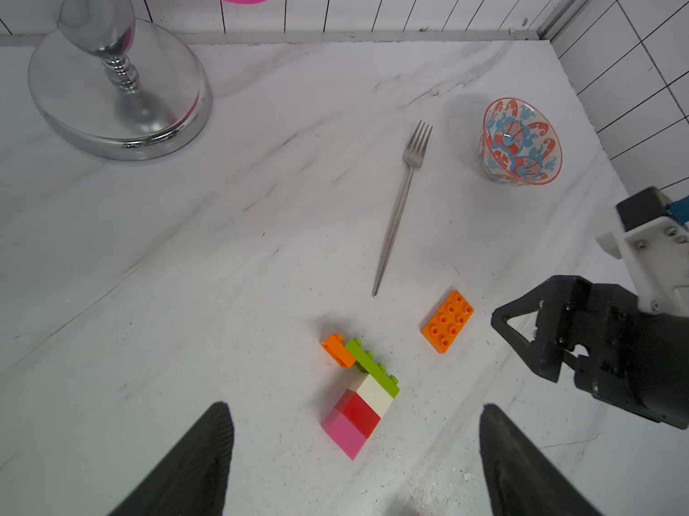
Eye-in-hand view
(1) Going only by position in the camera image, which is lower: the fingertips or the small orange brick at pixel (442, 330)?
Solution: In the camera image, the fingertips appear lower than the small orange brick at pixel (442, 330).
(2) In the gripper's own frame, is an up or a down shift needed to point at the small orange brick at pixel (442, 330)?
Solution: To aim directly at the small orange brick at pixel (442, 330), the end effector must shift, in its own frame, down.
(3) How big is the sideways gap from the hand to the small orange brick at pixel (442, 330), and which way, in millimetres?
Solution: Roughly 89 mm right for the small orange brick at pixel (442, 330).
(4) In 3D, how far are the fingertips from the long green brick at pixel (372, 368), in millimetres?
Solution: Looks like 190 mm.
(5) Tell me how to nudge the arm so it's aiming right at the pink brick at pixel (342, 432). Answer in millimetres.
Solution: Move the gripper 14 mm left and 157 mm down.
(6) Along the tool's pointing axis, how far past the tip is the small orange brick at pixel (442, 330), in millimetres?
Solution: 194 mm forward.
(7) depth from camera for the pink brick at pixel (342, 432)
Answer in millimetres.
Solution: Around 255 mm.
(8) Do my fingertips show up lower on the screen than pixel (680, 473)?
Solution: No.
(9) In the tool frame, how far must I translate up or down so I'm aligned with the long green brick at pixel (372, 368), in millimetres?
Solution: The up/down offset of the long green brick at pixel (372, 368) from the tool axis, in the end effector's frame, is 130 mm down.
